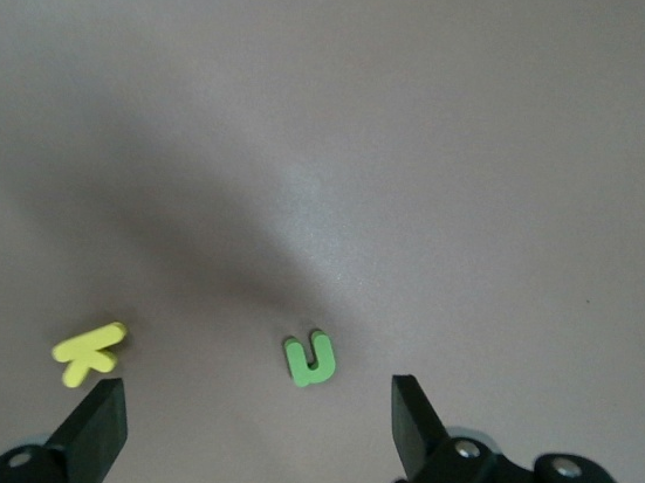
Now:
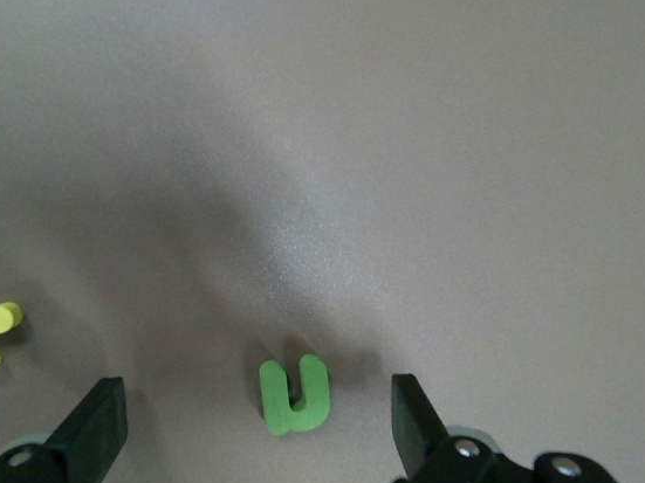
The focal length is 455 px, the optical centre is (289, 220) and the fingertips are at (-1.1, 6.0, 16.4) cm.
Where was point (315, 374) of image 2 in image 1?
[323, 344]
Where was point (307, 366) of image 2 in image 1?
[317, 340]
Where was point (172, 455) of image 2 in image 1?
[234, 407]
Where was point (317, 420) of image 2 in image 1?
[328, 374]
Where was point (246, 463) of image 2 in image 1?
[284, 408]
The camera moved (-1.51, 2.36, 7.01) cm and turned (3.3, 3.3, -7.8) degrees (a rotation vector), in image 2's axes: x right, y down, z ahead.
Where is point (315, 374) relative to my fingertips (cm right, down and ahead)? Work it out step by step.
Match in image 1: (323, 344)
Lens distortion: small
Corrected for the turn = (323, 344) rotated by (-3.3, -3.3, 7.8) degrees = (278, 374)
Shift in x = 278 - 315 = -37 px
Pixels from centre = 278 - 289 = -11 px
Depth = (focal length * move right - pixels from centre * move ahead) / shift = (455 * (-1.51) - (-11) * 7.01) / (-37) = (-687.05 - (-77.11)) / (-37) = -609.94 / (-37) = 16.5 cm
Right of the camera = (x - centre x) * depth / focal length = (315 - 289) * 16.5 / 455 = 0.9 cm
Down from the camera = (y - centre y) * depth / focal length = (374 - 220) * 16.5 / 455 = 5.6 cm
From the fingertips = (right, down, depth) - fingertips = (0.9, 5.6, 16.5) - (-1.1, 6.0, 16.4) = (2.0, -0.4, 0.1) cm
Would the fingertips close on that exact spot? maybe
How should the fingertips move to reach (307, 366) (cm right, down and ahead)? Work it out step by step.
Match in image 1: (317, 340)
Lens distortion: small
Corrected for the turn = (317, 340) rotated by (-3.3, -3.3, 7.8) degrees = (272, 369)
Shift in x = 272 - 307 = -35 px
Pixels from centre = 272 - 289 = -17 px
Depth = (focal length * move right - pixels from centre * move ahead) / shift = (455 * (-1.51) - (-17) * 7.01) / (-35) = (-687.05 - (-119.17)) / (-35) = -567.88 / (-35) = 16.2 cm
Right of the camera = (x - centre x) * depth / focal length = (307 - 289) * 16.2 / 455 = 0.6 cm
Down from the camera = (y - centre y) * depth / focal length = (366 - 220) * 16.2 / 455 = 5.2 cm
From the fingertips = (right, down, depth) - fingertips = (0.6, 5.2, 16.2) - (-1.1, 6.0, 16.4) = (1.7, -0.8, -0.2) cm
Would the fingertips close on that exact spot? yes
